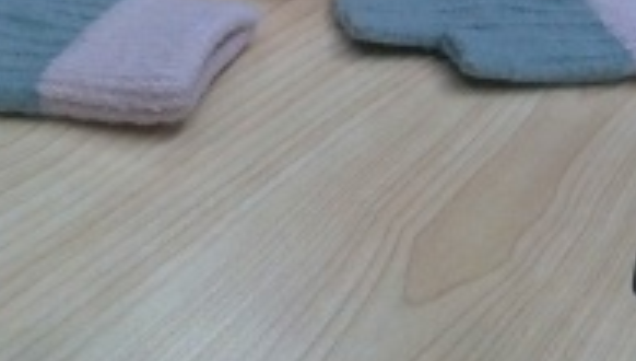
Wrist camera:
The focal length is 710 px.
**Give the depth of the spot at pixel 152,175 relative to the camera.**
20.9 cm

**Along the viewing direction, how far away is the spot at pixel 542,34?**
28.0 cm

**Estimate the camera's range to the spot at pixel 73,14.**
26.0 cm

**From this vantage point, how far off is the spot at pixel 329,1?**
31.7 cm

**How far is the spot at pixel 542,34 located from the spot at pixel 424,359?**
16.1 cm

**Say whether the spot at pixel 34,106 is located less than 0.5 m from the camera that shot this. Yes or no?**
yes

